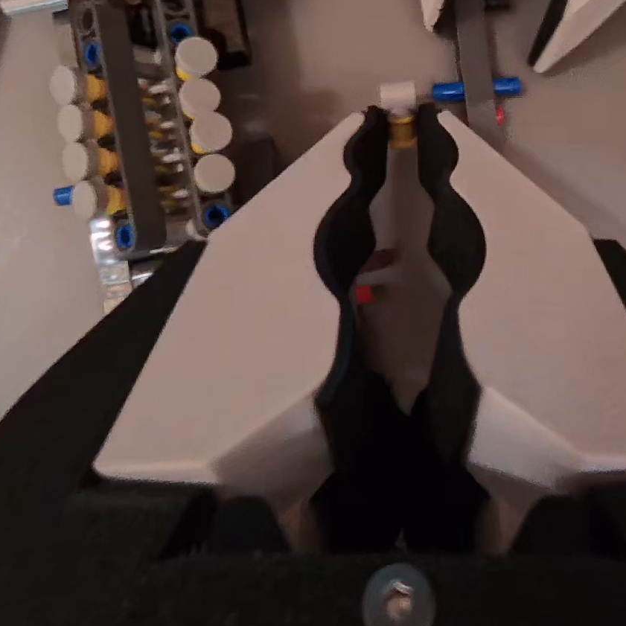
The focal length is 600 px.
The spot at pixel (488, 398) has a depth from the camera of 72 millimetres.
The segment joining the spot at pixel (458, 426) and the spot at pixel (508, 483) has a length of 10 millimetres.
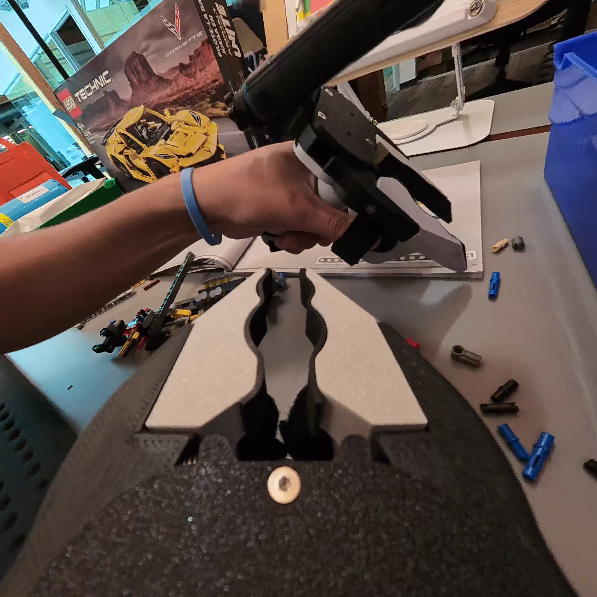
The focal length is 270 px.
The spot at pixel (375, 43) has a depth from the camera of 127 millimetres.
The segment joining the spot at pixel (249, 136) and the spot at pixel (248, 190) has a length of 286 millimetres.
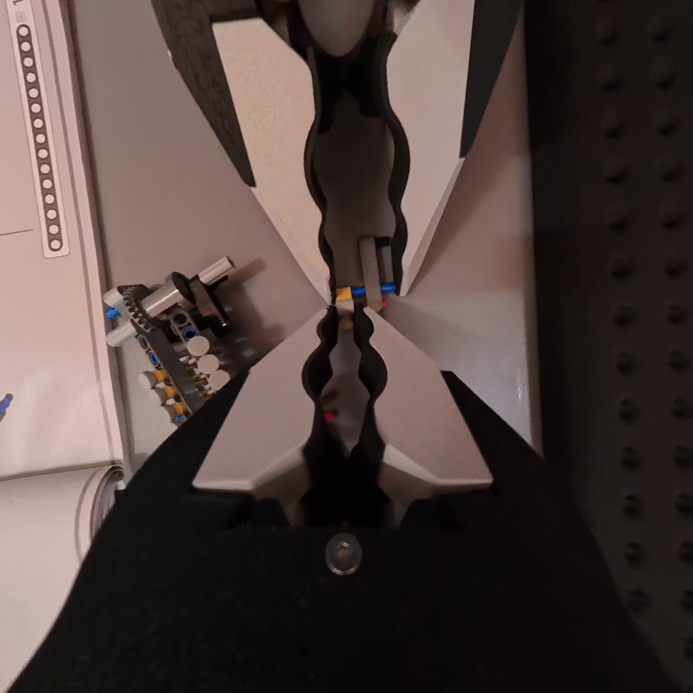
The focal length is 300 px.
The spot at pixel (664, 591) has a depth from the camera of 133 millimetres.
The segment joining the spot at pixel (493, 104) and the spot at pixel (324, 289) has a length of 134 millimetres.
